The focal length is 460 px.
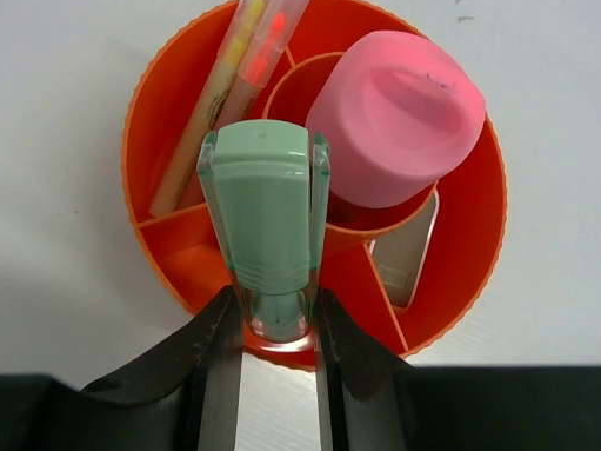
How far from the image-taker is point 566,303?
290mm

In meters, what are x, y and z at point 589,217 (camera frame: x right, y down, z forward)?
(0.197, -0.006, 0.312)

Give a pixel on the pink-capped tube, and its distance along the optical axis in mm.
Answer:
[395,118], 116 mm

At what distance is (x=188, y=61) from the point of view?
18.0 centimetres

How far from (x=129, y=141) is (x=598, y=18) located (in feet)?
1.240

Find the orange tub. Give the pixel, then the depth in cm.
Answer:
(472, 253), 19.0 cm

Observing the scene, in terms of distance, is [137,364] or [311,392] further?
[311,392]

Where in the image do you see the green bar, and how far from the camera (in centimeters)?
(262, 200), 10.0 centimeters

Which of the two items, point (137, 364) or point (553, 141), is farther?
point (553, 141)

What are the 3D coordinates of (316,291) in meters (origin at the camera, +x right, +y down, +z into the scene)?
(0.005, 0.020, 0.139)

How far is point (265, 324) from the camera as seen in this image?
0.465 ft

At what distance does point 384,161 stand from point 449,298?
9.0cm

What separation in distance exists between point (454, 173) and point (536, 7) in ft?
0.743

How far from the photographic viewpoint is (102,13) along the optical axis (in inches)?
10.29

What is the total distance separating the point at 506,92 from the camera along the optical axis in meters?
0.320

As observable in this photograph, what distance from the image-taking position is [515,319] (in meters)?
0.278

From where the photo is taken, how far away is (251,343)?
0.522ft

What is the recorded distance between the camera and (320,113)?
125 millimetres

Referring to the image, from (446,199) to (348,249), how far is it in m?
0.065

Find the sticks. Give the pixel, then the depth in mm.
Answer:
(227,71), 181 mm
